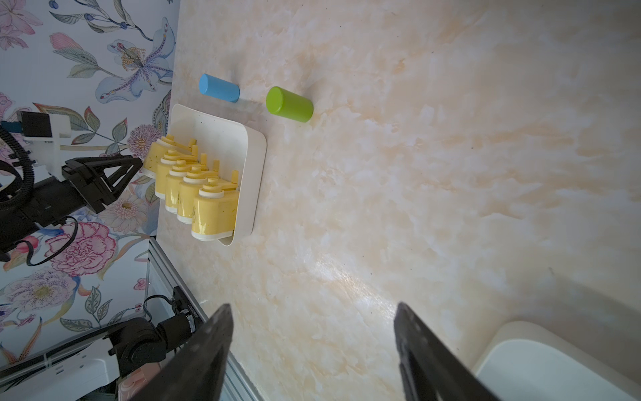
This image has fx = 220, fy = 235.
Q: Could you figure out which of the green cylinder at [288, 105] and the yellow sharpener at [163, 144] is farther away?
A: The yellow sharpener.
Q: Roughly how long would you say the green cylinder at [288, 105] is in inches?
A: Around 2.4 in.
